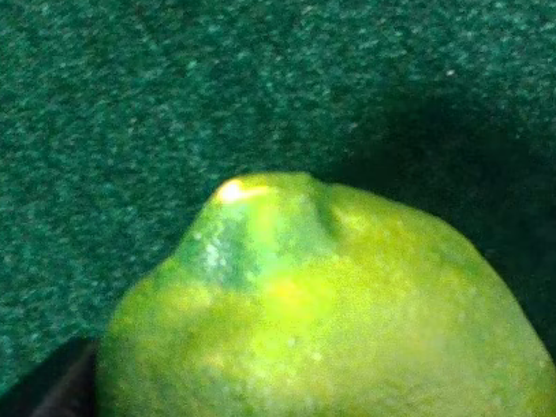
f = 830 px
Q1. Does the camera see pixel (x=303, y=401) from a shorter distance than pixel (x=116, y=252)? (Y/N)
A1. Y.

Q2. How far off is pixel (x=426, y=412) from whoever took this picture?
A2. 8.8 centimetres.

Q3. depth of pixel (x=417, y=270)
A3. 9.6 centimetres.

Q4. Camera distance of pixel (x=186, y=379)?
A4. 9.0 centimetres.

Q5. From where this photo was taken, how far away is pixel (x=230, y=90)?
A5. 15.4 centimetres.

Q6. How far off is pixel (x=478, y=19) from whoever took this picture?
A6. 14.9 centimetres.

Q7. need distance pixel (x=186, y=379) to pixel (x=230, y=90)
A7. 7.5 centimetres.

Q8. Distance of pixel (x=116, y=252) relative to pixel (x=478, y=19)?
A8. 8.0 centimetres.

